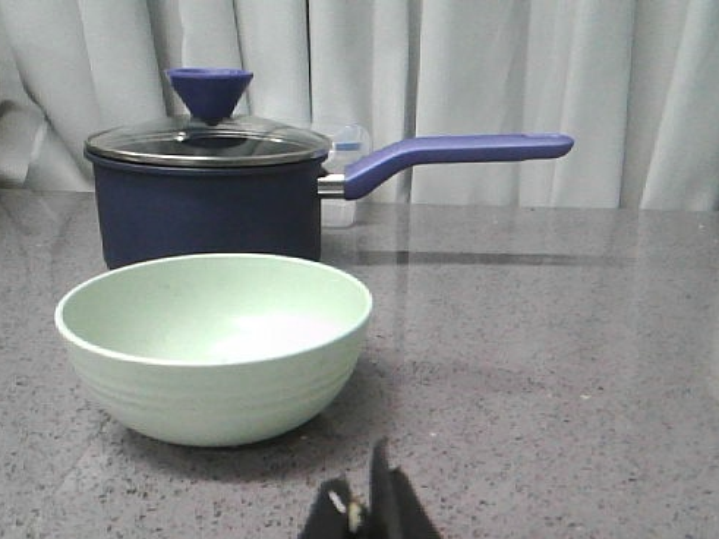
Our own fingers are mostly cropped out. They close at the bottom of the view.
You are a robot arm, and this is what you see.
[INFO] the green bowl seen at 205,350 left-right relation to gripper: left
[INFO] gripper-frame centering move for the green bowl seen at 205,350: left 8.1 cm / down 6.8 cm
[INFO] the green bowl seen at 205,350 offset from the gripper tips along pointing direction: 24.9 cm
